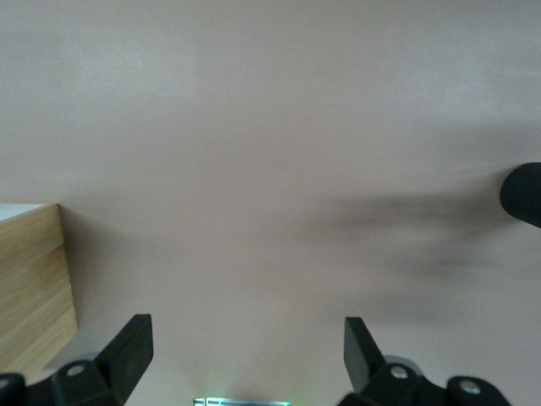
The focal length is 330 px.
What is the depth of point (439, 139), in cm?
52.9
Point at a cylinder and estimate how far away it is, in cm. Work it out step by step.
Position in the image: (523, 194)
Edges: (520, 166), (520, 220)
Size in the image = 220 - 166 = 54 px
Real size ≈ 8.8 cm
Distance = focal length × real size / size in the image = 330 × 8.8 / 54 = 53.8 cm
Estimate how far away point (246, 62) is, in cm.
50.8
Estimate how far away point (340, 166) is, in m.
0.544
